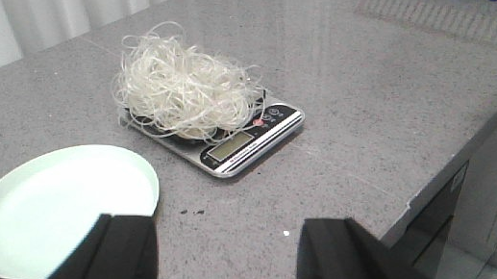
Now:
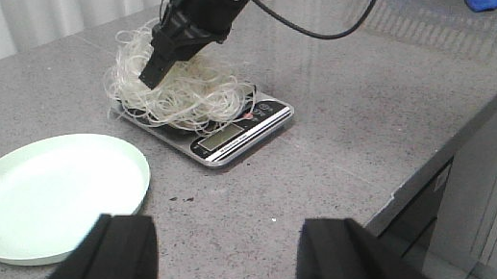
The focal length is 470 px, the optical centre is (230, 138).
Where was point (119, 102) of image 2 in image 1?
[127, 110]
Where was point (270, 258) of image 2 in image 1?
[283, 274]
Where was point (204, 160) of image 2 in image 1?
[213, 171]
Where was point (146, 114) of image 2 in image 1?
[154, 121]
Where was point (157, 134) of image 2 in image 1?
[165, 143]
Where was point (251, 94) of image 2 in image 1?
[260, 99]
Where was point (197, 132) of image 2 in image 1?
[206, 141]
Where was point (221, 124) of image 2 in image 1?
[230, 132]
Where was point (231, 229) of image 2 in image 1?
[242, 244]
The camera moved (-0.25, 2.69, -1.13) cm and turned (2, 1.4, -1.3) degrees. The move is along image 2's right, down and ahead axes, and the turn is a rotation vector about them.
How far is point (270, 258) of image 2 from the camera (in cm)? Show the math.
Match in image 1: (283, 274)
Lens distortion: small
Corrected for the turn = (283, 274) rotated by (-2, -1.4, 1.3) degrees = (269, 293)
Parallax in y = 293 - 258 = 35 px
Pixels from centre = 293 - 138 = 155 px
Depth = (focal length · move down - pixels from centre · move ahead) / parallax = (470 · 2.69 - 155 · (-1.13)) / 35 = (1264.3 - (-175.15)) / 35 = 1439.45 / 35 = 41.1 cm
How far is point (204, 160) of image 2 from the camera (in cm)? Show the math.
Match in image 1: (213, 171)
Lens distortion: small
Corrected for the turn = (213, 171) rotated by (-2, -1.4, 1.3) degrees = (200, 187)
Parallax in y = 187 - 160 = 27 px
Pixels from centre = 187 - 138 = 49 px
Depth = (focal length · move down - pixels from centre · move ahead) / parallax = (470 · 2.69 - 49 · (-1.13)) / 27 = (1264.3 - (-55.37)) / 27 = 1319.67 / 27 = 48.9 cm
